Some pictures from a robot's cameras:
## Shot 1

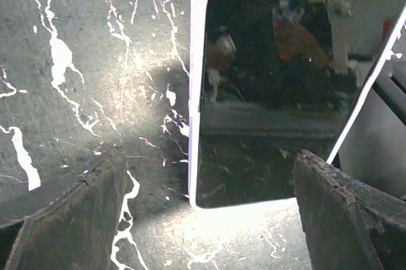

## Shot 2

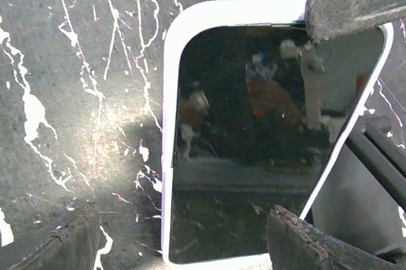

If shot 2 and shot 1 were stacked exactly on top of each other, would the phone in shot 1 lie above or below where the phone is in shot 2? above
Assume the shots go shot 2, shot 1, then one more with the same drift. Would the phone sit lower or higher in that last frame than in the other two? higher
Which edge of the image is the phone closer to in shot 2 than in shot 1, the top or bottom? bottom
